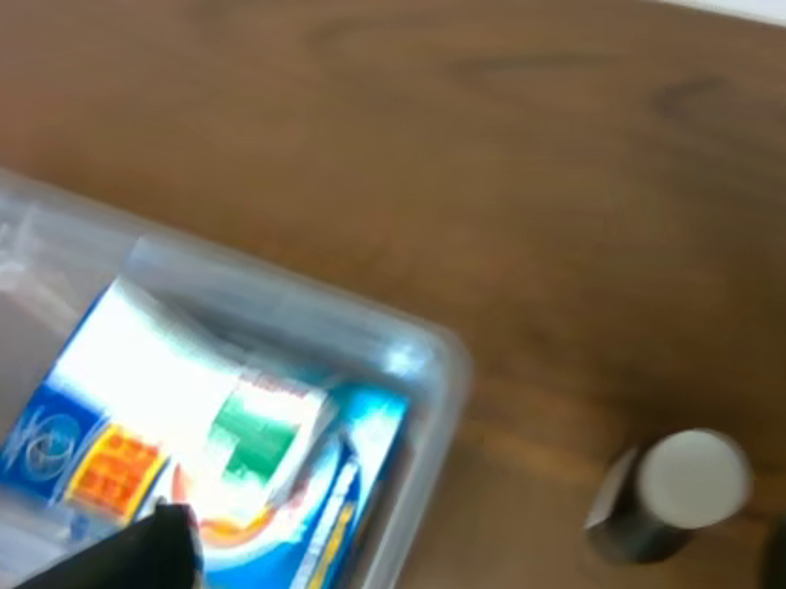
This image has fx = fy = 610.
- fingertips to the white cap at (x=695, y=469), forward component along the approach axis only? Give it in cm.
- 8.8 cm
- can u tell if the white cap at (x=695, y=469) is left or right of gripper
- Right
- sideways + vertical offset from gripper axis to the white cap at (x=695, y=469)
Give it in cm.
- 6.9 cm to the right, 5.0 cm down
